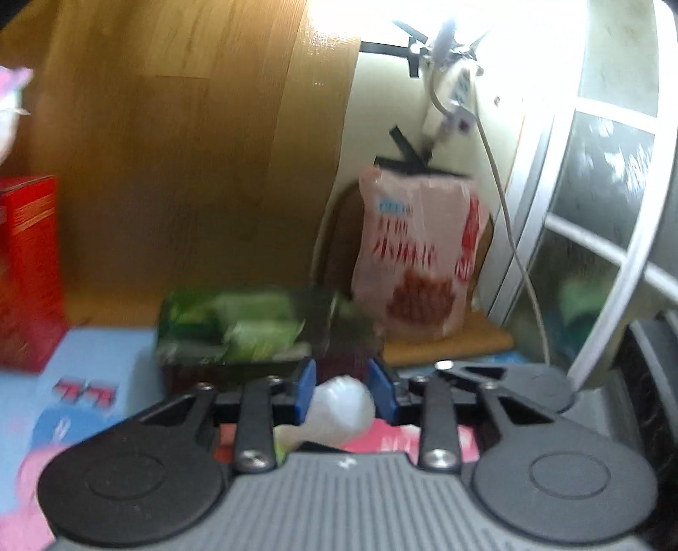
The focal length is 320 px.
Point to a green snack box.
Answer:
[237,326]

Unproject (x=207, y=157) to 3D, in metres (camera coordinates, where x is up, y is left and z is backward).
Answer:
(0.153, 0.161, -0.316)

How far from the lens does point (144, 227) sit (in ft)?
1.051

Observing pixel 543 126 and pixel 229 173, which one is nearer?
pixel 229 173

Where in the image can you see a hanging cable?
[510,237]

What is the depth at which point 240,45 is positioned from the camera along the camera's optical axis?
266mm

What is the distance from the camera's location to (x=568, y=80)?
0.429 m

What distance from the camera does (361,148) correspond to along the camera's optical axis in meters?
0.417

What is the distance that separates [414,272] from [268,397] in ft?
1.194

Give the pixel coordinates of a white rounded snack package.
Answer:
[341, 407]

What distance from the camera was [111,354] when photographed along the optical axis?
28.4 centimetres

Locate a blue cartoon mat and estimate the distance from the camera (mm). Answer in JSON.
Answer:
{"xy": [85, 381], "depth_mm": 233}

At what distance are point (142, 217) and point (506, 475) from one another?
1.322ft

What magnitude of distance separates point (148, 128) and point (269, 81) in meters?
0.150

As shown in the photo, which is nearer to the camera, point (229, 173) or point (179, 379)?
point (179, 379)

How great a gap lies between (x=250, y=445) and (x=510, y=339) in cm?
57.3

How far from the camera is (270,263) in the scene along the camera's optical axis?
431 millimetres

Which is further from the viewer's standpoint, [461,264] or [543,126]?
[543,126]

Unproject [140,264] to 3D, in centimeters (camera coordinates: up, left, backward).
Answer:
(3.3, 26.3, -33.8)

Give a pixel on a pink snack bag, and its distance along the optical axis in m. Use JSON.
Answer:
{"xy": [420, 254], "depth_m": 0.427}

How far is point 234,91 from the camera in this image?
0.952ft

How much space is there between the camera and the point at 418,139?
0.443m

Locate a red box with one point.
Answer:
(29, 271)
